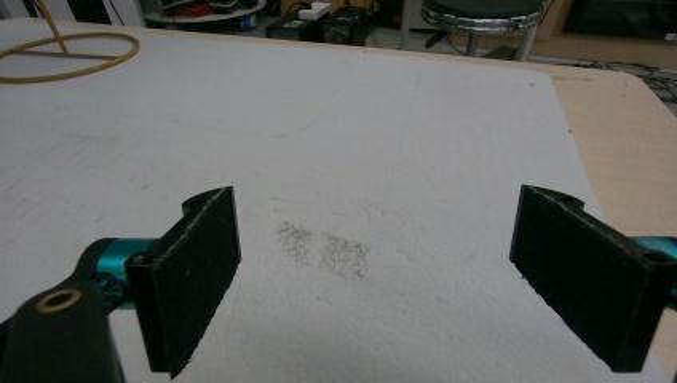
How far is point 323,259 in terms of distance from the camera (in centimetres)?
17.5

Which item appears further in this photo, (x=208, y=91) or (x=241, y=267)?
(x=208, y=91)

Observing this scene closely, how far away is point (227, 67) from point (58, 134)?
16.9 centimetres

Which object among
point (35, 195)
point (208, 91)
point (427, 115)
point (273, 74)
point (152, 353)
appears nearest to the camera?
point (152, 353)

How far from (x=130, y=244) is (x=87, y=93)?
1.109ft

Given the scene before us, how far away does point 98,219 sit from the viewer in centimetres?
19.8

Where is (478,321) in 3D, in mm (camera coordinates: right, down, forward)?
(60, 56, 148)

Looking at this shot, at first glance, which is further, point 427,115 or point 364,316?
point 427,115

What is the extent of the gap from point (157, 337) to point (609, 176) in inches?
11.74

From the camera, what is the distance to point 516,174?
0.23 metres

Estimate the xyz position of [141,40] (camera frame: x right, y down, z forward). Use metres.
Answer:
(-0.258, -0.198, 0.453)

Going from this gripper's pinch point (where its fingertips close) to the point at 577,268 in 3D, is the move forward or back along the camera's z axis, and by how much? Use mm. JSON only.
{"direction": "back", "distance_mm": 37}

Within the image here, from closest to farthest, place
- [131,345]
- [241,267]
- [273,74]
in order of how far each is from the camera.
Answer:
[131,345]
[241,267]
[273,74]

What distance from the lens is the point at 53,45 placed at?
1.453 feet

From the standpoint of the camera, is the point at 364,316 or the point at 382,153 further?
the point at 382,153

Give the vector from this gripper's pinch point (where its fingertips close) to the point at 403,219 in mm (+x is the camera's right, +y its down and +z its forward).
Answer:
(28, 9, 83)

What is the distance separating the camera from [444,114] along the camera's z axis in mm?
288

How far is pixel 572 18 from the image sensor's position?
202.3 cm

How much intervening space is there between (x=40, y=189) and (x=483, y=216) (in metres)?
0.27

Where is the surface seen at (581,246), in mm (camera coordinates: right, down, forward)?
(52, 12, 74)

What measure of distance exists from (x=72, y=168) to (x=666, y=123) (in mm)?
484

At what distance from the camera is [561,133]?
0.26 metres

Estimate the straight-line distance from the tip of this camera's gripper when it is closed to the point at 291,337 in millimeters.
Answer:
69

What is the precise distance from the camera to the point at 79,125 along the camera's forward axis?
0.28 m

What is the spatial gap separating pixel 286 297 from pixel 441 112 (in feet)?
0.68

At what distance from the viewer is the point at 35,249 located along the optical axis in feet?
0.60

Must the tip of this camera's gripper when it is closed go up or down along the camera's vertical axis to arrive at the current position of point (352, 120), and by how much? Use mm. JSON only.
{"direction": "up", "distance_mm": 64}
